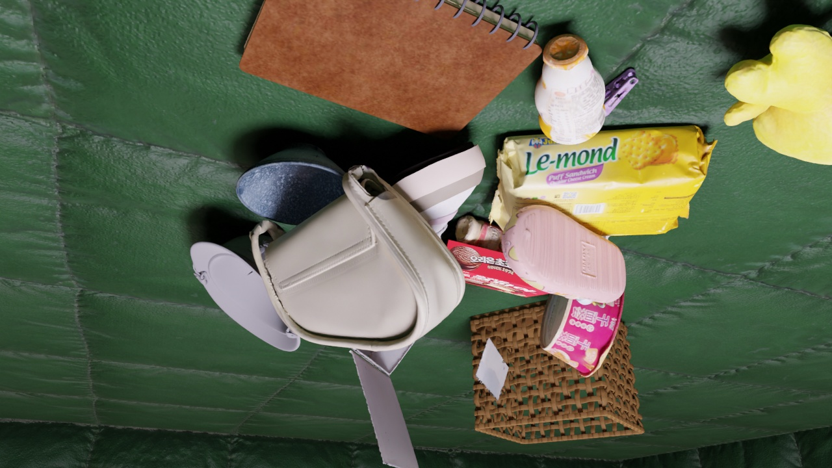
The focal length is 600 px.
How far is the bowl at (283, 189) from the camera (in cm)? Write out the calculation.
Opposite edges: (251, 211), (329, 158)
Physical size across the view ~ 10.7 cm
Apparent size = sqrt((329 - 251)**2 + (211 - 158)**2) = 94 px
Depth = focal length * physical size / apparent size = 600 * 10.7 / 94 = 68.3 cm
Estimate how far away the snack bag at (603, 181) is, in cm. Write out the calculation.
Opposite edges: (497, 186), (705, 176)
Physical size across the view ~ 24.2 cm
Apparent size = sqrt((705 - 497)**2 + (186 - 176)**2) = 208 px
Depth = focal length * physical size / apparent size = 600 * 24.2 / 208 = 69.8 cm
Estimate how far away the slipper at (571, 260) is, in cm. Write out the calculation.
Opposite edges: (509, 228), (621, 295)
Physical size across the view ~ 15.2 cm
Apparent size = sqrt((621 - 509)**2 + (295 - 228)**2) = 131 px
Depth = focal length * physical size / apparent size = 600 * 15.2 / 131 = 69.6 cm
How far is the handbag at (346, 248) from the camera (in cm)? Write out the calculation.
Opposite edges: (346, 173), (437, 325)
Physical size across the view ~ 19.5 cm
Apparent size = sqrt((437 - 346)**2 + (325 - 173)**2) = 177 px
Depth = focal length * physical size / apparent size = 600 * 19.5 / 177 = 66.1 cm
